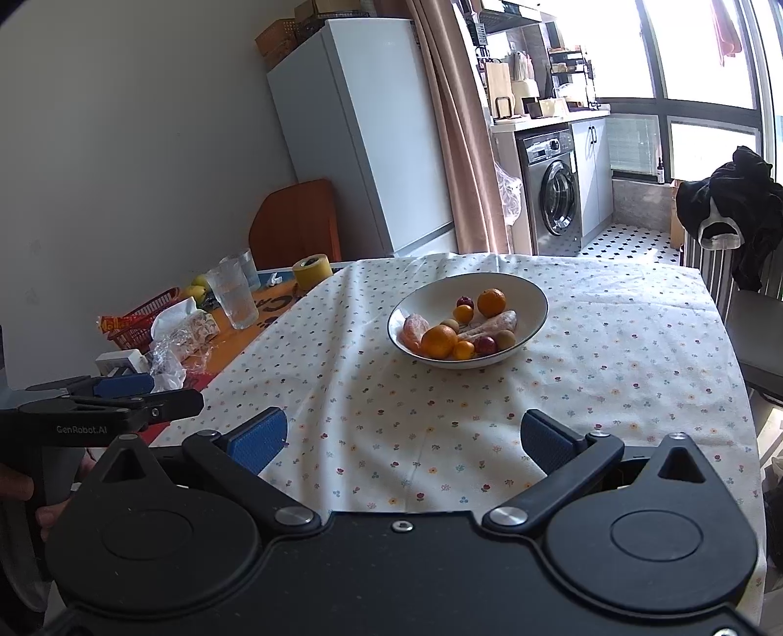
### Tell me which of the red basket and the orange at pixel 439,341 sits nearer to the lens. Reply in plain English.
Of the red basket and the orange at pixel 439,341, nearest the camera position is the orange.

### Depth-wise, which is further back, the yellow tape roll or the white bowl? Reply in plain English.
When the yellow tape roll and the white bowl are compared by camera distance, the farther is the yellow tape roll.

### How about the orange at pixel 439,341, does it exceed 8 centimeters across?
Nope

